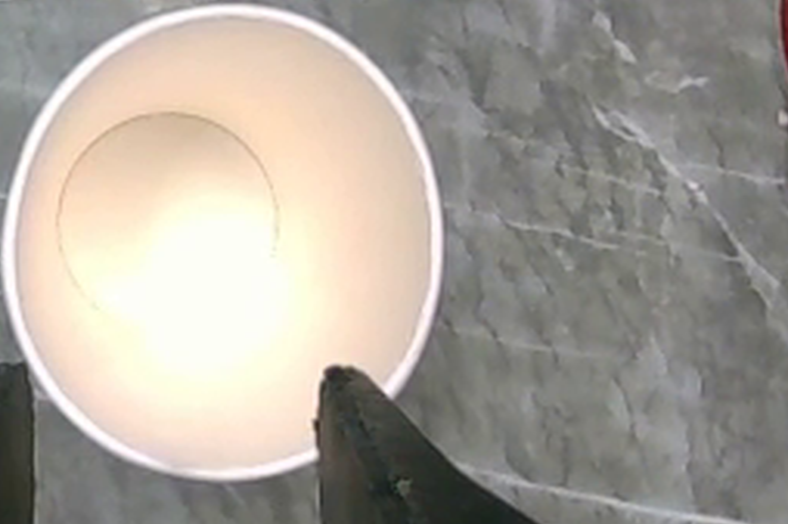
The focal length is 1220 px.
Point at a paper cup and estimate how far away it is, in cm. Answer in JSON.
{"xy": [228, 212], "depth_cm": 34.0}
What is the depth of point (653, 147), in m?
0.363
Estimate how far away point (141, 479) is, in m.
0.345
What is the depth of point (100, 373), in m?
0.258
